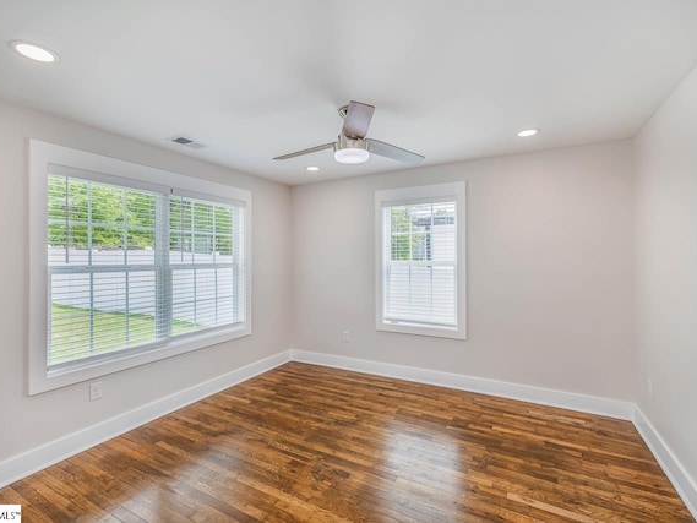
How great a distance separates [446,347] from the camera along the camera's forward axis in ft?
12.1

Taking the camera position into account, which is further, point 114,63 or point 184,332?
point 184,332

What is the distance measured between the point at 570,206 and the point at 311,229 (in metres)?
2.92

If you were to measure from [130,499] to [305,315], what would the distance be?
2.78 m

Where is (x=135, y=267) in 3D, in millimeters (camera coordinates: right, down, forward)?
(-1809, 51, 2942)

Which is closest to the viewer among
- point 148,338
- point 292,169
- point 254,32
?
point 254,32

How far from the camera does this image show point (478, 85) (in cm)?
199

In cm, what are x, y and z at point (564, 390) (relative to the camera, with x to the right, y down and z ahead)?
(201, 120, 313)

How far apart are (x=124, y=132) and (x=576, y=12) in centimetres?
306

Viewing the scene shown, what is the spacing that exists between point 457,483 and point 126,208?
10.5 feet

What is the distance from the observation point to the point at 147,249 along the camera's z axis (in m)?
3.05

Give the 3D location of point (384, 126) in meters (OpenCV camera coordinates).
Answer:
(0.28, -1.04, 2.62)

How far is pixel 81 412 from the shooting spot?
259 centimetres

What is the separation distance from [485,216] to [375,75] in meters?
2.10

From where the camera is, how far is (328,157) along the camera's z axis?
335cm

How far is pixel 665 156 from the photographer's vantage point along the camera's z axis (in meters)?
2.19

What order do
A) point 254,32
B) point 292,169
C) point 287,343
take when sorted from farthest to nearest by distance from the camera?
point 287,343 > point 292,169 > point 254,32

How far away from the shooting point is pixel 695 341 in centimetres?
183

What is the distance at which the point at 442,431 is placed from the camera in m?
2.72

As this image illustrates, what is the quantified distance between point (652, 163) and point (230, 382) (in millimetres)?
4290

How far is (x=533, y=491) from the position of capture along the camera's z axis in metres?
2.00

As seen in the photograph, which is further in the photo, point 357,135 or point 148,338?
point 148,338

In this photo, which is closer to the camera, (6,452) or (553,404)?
(6,452)
